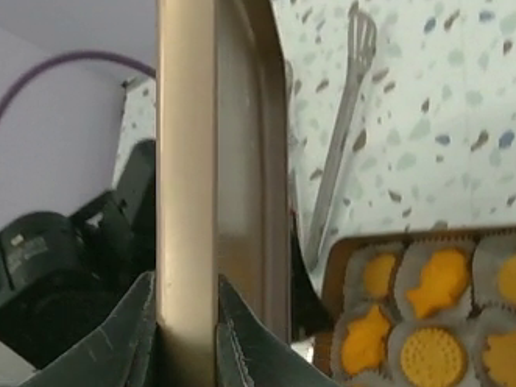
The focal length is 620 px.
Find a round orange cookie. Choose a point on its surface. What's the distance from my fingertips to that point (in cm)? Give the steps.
Where the fingertips would meet: at (185, 289), depth ≈ 14.9 cm
Round orange cookie: at (434, 358), depth ≈ 46.6 cm
Forward = object depth − fingertip depth = 46.6 − 14.9 = 31.7 cm
Right of the fingertips ≈ 18.7 cm
Down from the fingertips ≈ 9.1 cm
Distance = √(forward² + right² + down²) = √(31.7² + 18.7² + 9.1²) = 37.9 cm
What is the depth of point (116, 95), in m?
1.120
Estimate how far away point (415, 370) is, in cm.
47.2
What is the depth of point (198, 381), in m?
0.103
